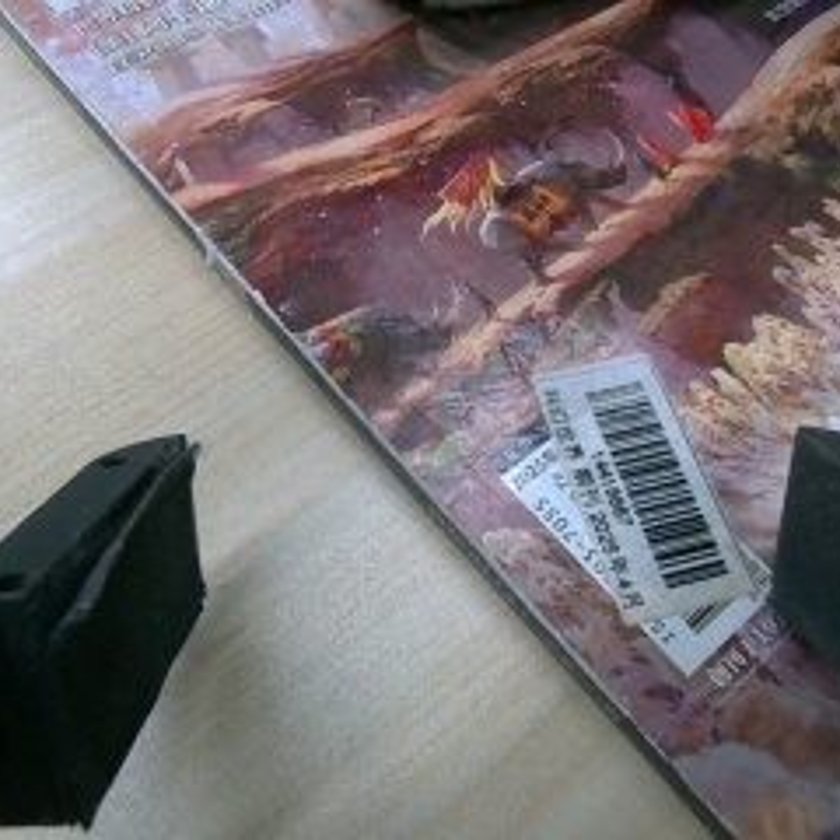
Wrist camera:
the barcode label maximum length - 39 millimetres
